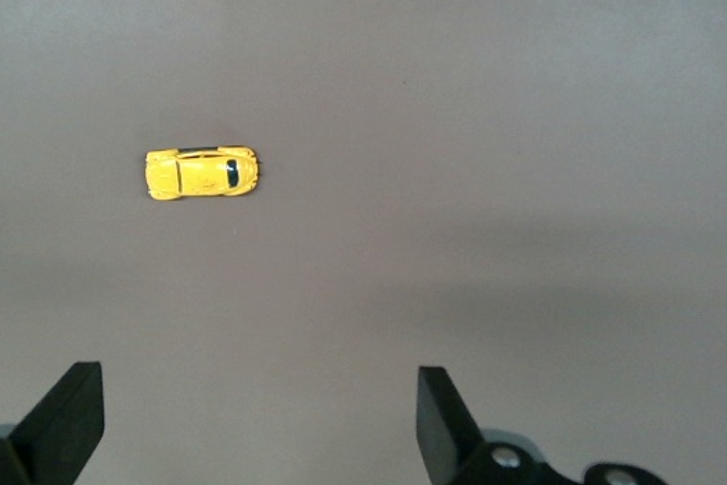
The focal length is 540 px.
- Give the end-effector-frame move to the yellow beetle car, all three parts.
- left: 98 mm; up: 30 mm; forward: 335 mm
